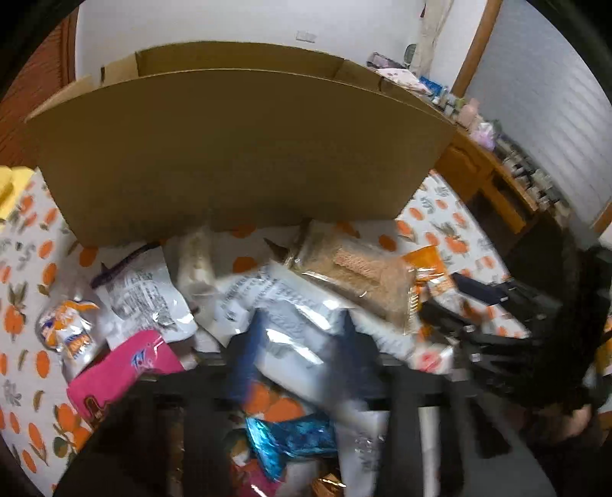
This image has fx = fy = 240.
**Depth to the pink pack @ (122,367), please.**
8.0 cm.

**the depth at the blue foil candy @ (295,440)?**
9.6 cm.

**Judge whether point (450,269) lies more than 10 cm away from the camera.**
Yes.

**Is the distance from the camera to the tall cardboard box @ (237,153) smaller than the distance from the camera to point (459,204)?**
Yes.

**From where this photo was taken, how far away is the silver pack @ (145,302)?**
11.1 cm.

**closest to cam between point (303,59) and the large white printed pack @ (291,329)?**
The large white printed pack @ (291,329).

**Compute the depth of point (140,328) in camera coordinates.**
10.2 cm.

